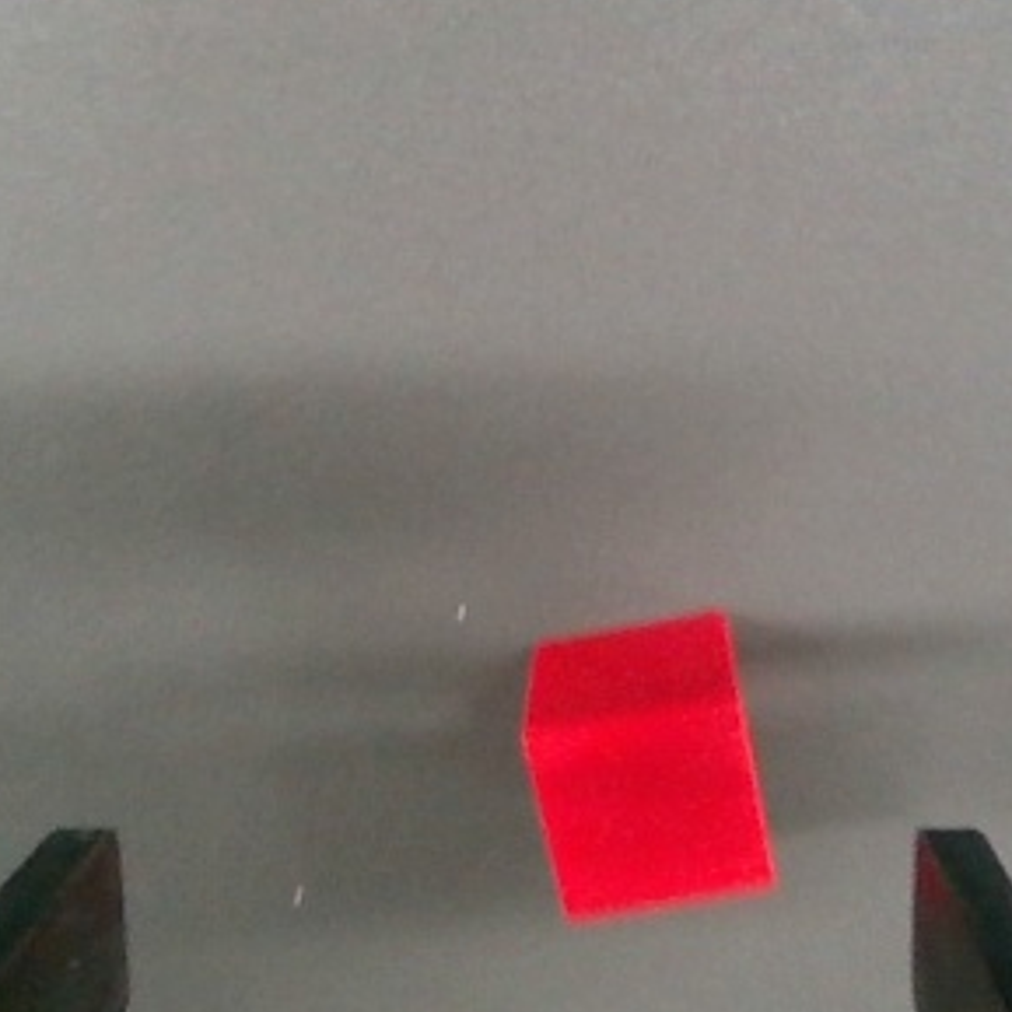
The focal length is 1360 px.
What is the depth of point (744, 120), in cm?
22.3
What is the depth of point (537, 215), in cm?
22.6
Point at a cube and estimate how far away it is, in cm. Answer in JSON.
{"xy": [646, 768], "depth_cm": 20.5}
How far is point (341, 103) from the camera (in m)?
0.222
